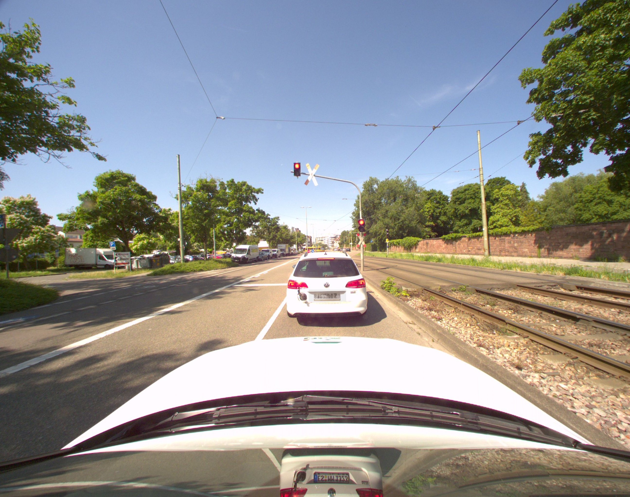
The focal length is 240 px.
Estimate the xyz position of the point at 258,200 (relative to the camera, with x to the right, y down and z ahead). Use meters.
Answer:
(-9.20, -6.92, 35.62)

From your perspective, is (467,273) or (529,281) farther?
(467,273)

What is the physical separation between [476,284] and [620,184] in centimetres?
1110

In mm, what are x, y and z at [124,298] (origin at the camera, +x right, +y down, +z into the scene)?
(-7150, 1849, 8631)

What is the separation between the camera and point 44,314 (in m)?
6.85

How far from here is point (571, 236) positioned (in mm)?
13831

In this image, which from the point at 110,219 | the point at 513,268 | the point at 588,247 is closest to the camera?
the point at 513,268

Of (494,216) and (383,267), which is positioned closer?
(383,267)

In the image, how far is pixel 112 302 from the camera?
7902 mm

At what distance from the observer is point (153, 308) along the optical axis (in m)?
6.34

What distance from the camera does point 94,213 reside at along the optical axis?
21.4 meters

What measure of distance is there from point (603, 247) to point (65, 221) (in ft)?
122

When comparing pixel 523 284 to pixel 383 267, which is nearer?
pixel 523 284

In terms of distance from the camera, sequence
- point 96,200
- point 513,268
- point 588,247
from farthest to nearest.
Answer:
point 96,200 → point 588,247 → point 513,268

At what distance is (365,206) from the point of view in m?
56.2

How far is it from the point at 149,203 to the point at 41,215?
19283 millimetres

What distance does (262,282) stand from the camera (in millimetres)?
11081

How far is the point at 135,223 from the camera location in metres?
26.2

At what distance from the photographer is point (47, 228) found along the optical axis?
28.6 meters

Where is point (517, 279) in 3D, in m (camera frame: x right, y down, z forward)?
(7.17, 1.16, 8.53)

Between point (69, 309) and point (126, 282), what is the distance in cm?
845

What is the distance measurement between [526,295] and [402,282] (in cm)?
348

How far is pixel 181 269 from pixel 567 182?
92.7m
